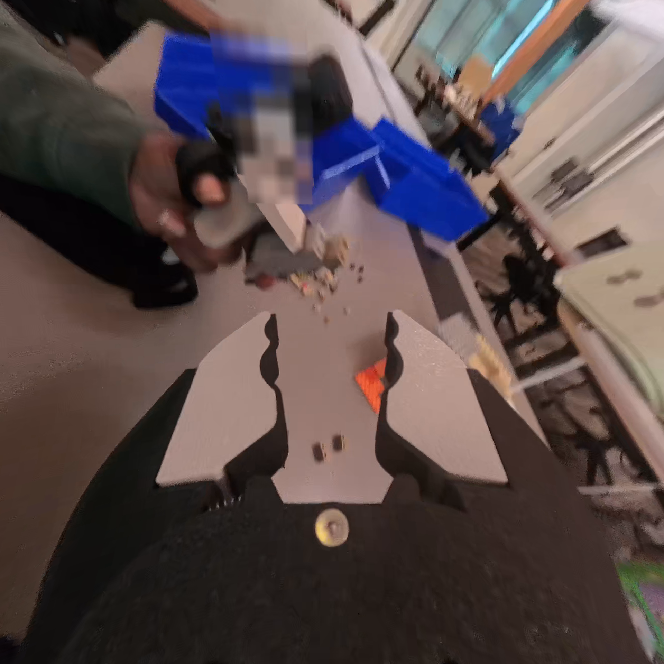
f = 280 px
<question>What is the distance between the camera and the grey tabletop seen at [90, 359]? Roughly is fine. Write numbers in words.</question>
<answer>twenty centimetres</answer>
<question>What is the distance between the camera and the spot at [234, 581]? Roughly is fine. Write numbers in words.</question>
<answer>four centimetres</answer>
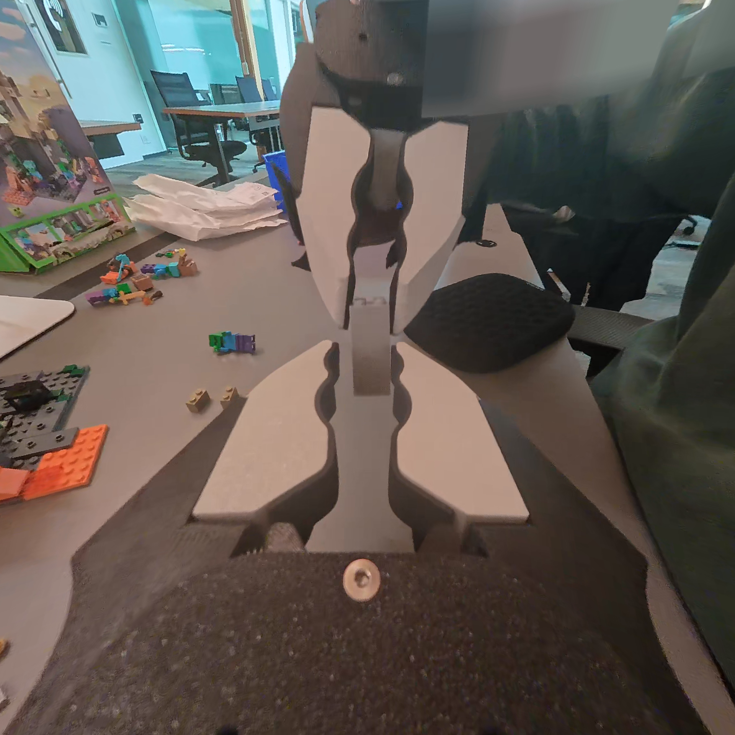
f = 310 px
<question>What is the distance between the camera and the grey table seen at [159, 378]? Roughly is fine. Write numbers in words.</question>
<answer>twenty-seven centimetres</answer>
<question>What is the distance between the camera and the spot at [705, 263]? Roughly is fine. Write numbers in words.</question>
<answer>twenty-two centimetres</answer>
